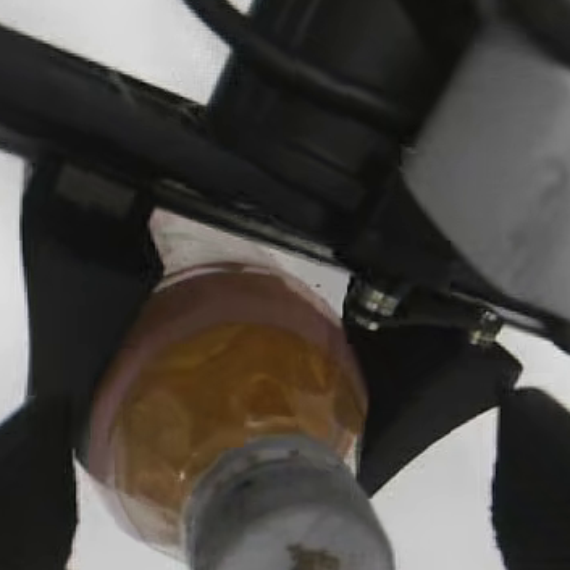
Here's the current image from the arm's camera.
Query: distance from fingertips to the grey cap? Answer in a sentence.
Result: The Euclidean distance from the gripper fingertips to the grey cap is 0.6 in.
